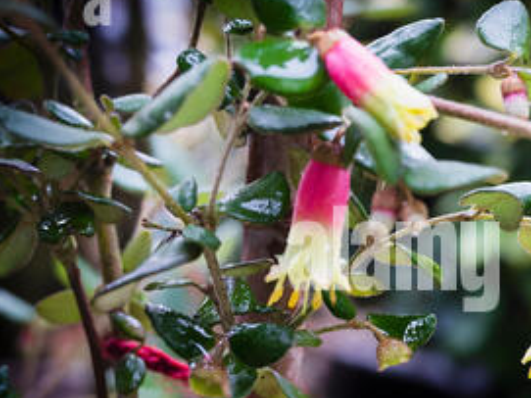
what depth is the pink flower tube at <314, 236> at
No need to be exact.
Approx. 0.20 metres.
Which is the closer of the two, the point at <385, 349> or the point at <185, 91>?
The point at <185, 91>.
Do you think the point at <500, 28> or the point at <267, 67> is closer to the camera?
The point at <267, 67>.
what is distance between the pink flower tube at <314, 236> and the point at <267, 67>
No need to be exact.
Approx. 0.03 metres.
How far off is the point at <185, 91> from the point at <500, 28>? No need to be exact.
Approx. 0.08 metres.
